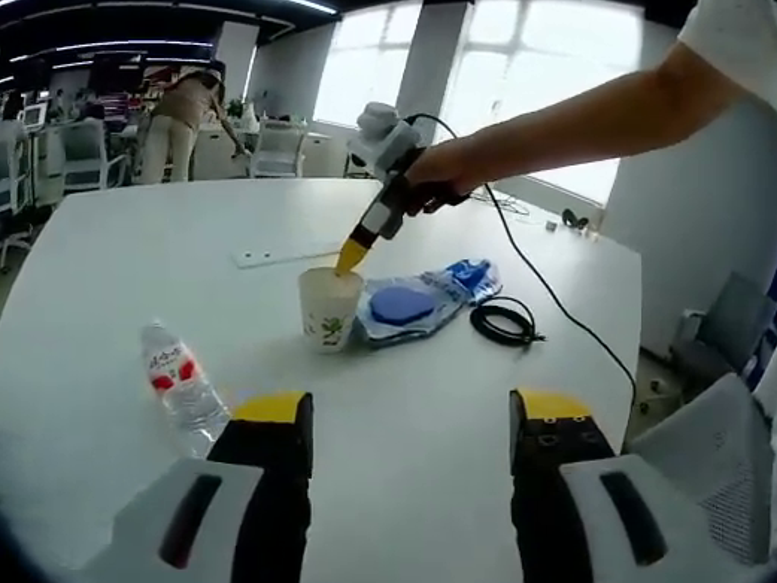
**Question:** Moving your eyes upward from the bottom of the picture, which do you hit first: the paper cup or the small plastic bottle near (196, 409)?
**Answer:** the small plastic bottle

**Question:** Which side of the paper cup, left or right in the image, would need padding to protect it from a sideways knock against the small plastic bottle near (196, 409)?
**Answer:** left

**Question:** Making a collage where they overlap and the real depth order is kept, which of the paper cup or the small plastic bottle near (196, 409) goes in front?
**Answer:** the small plastic bottle

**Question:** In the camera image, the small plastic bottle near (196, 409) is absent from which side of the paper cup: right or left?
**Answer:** right

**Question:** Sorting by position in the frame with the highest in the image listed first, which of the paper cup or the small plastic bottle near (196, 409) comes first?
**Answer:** the paper cup

